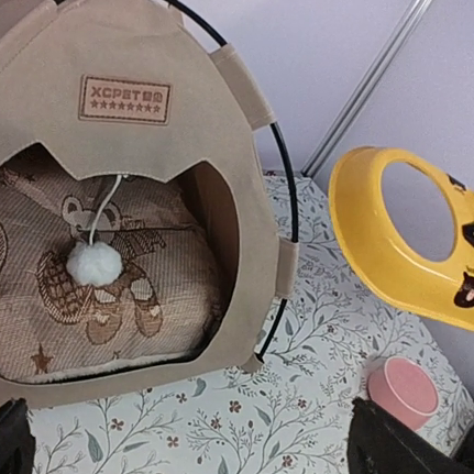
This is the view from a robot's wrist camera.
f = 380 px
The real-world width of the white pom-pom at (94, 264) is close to 4.8 cm.
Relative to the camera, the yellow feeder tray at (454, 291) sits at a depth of 32.5 cm.
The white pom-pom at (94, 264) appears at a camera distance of 30.7 cm.
